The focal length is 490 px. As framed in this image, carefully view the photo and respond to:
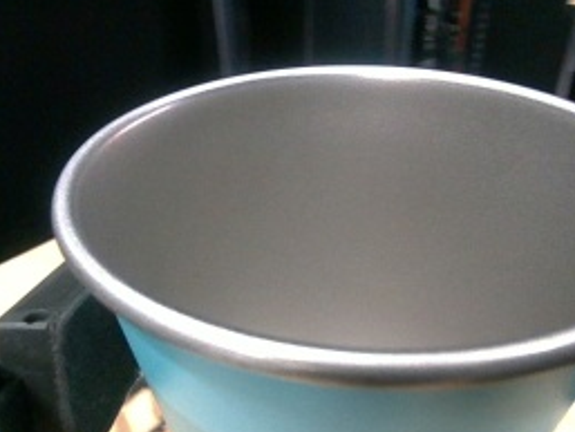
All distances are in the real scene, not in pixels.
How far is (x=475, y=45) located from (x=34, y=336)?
198.4 cm

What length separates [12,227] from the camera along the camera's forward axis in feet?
3.921

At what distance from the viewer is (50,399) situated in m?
0.068

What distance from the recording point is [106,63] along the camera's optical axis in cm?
127.7

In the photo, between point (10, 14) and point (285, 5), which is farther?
point (285, 5)

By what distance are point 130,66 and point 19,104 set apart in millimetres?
317

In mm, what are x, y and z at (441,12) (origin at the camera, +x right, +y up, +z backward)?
(585, 770, -1853)

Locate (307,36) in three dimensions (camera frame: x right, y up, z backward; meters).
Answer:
(0.056, 0.491, -1.352)

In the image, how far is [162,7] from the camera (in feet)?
4.462

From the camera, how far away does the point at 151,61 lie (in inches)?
54.29

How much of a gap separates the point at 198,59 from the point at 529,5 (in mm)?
1059

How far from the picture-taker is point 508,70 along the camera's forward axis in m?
1.677

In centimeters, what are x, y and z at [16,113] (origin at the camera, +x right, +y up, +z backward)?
(-62.6, 23.8, -113.5)

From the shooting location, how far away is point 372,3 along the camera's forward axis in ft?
4.000

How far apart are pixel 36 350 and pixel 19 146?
1.259 meters

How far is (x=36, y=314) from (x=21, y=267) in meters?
0.511

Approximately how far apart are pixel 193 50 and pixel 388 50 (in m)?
0.594

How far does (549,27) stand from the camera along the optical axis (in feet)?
4.909

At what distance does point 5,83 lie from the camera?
1.099 m
